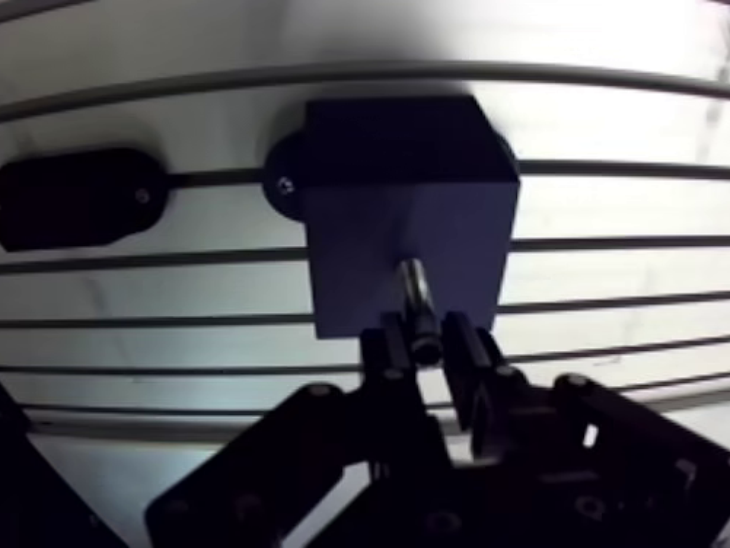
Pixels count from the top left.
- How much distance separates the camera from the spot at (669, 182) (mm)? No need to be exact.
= 269
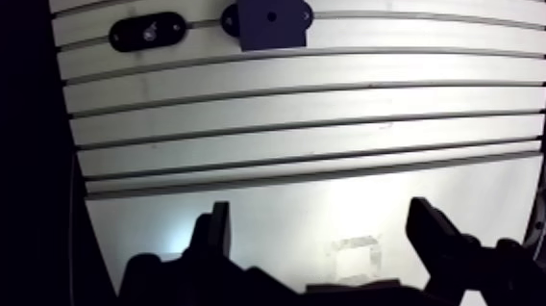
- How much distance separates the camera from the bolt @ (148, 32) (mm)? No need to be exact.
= 398
